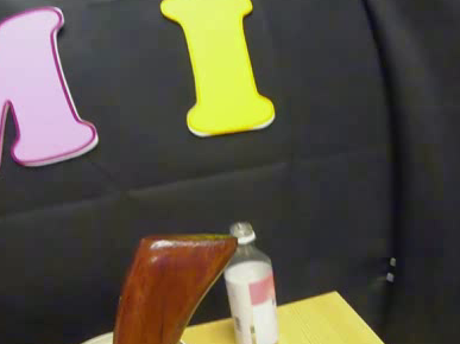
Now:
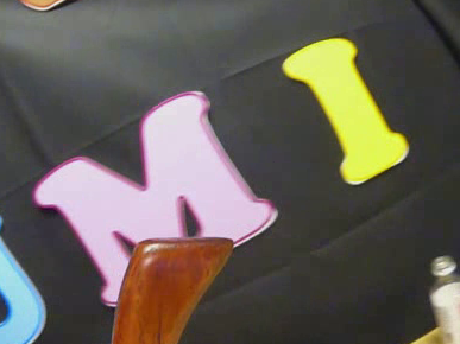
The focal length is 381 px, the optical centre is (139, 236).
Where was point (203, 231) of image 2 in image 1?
[20, 141]
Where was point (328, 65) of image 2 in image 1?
[211, 14]
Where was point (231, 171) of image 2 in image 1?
[63, 88]
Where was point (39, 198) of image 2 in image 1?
out of view
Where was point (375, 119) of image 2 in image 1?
[245, 78]
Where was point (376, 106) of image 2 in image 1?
[251, 66]
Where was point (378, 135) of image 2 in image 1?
[243, 95]
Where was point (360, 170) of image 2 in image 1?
[210, 123]
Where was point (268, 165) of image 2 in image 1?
[106, 92]
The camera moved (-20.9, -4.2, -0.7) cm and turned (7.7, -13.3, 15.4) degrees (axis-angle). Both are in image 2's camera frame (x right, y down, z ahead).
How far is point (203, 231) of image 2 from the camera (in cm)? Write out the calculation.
In image 1: (20, 141)
Lens distortion: too large to triangulate
Depth by eye: about 66.1 cm
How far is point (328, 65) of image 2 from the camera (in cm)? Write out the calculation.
In image 1: (211, 14)
Lens distortion: too large to triangulate
Depth by eye: about 58.4 cm
